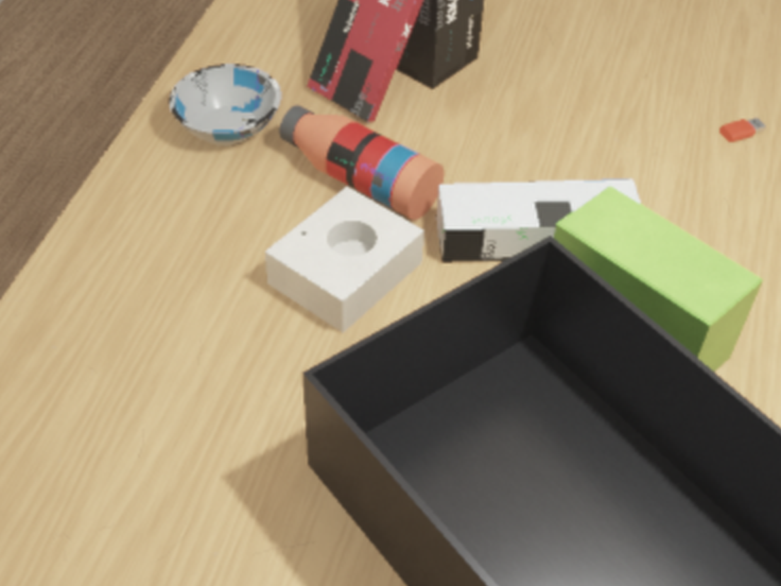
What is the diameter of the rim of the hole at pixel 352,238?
~35 millimetres.
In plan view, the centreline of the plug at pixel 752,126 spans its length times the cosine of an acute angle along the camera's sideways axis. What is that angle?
~24°.
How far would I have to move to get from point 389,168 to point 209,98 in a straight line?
~193 millimetres.
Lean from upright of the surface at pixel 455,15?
~0°.
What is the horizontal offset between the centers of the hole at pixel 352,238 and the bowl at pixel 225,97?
~191 millimetres.
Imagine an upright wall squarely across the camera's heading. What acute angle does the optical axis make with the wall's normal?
~48°.
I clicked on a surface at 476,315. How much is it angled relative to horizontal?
~90°.
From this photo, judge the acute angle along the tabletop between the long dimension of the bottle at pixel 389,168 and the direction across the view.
~37°.
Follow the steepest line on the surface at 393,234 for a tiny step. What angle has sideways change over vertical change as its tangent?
~90°.
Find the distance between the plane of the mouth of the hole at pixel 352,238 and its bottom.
~20 millimetres.
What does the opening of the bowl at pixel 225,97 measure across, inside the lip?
~81 millimetres.
